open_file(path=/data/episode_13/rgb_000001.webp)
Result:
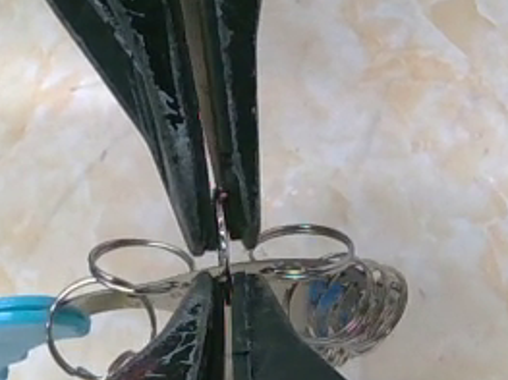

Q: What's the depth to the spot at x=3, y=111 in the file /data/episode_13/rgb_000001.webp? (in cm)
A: roughly 36.6cm
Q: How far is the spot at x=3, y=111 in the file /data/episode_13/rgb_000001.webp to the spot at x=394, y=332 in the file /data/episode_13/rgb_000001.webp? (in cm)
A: roughly 21.1cm
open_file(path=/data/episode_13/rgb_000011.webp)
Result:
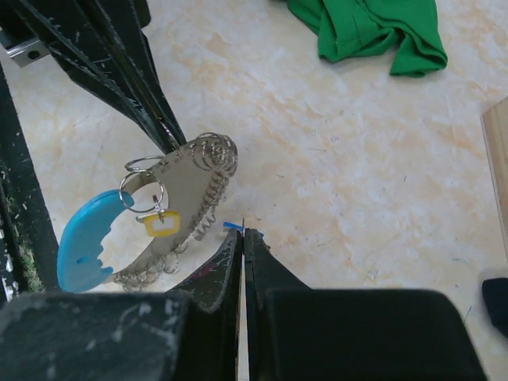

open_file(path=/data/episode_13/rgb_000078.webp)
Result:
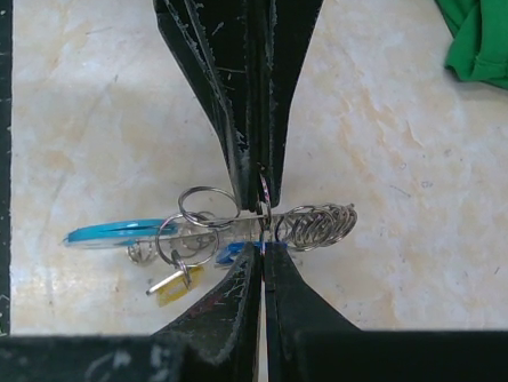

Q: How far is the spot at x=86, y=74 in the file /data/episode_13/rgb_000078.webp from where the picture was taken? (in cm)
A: roughly 33.3cm
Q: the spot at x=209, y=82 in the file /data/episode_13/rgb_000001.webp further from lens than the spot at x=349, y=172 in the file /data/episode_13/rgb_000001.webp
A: no
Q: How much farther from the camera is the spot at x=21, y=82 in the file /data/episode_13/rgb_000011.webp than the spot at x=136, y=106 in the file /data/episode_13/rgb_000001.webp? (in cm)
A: 19.8cm
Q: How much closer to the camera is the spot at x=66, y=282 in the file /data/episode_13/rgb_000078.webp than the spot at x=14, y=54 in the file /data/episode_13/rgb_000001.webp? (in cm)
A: 8.7cm
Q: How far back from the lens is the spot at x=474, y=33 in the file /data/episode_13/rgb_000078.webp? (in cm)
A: roughly 37.8cm
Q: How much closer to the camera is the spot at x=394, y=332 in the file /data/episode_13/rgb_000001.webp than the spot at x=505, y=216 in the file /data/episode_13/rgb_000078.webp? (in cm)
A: 6.1cm
